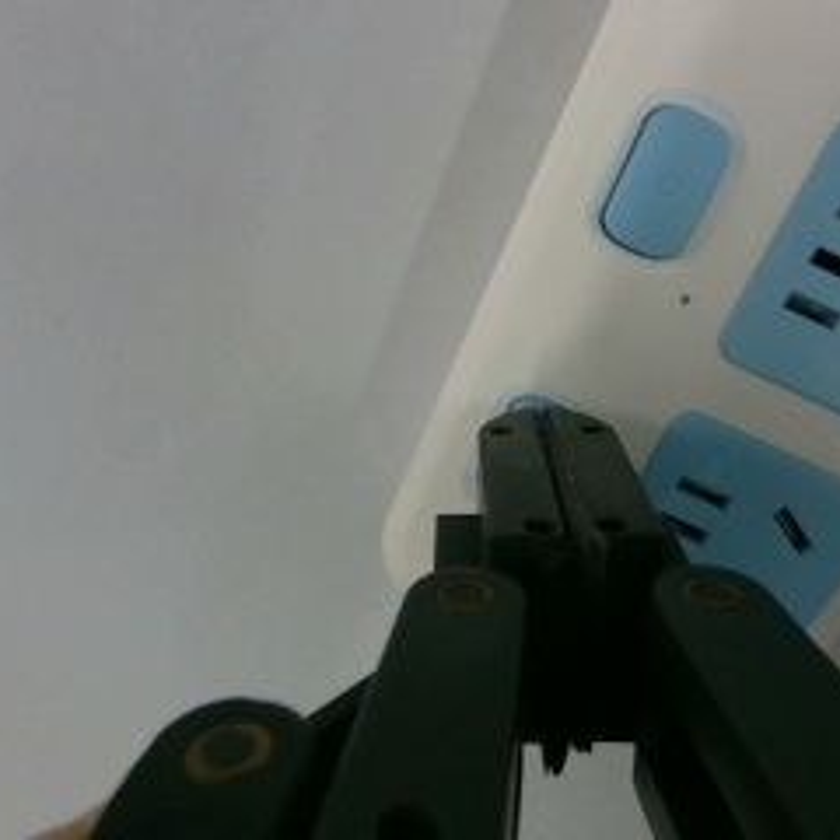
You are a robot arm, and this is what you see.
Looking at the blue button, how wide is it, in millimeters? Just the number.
12
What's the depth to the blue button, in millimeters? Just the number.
96
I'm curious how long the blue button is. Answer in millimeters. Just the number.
18
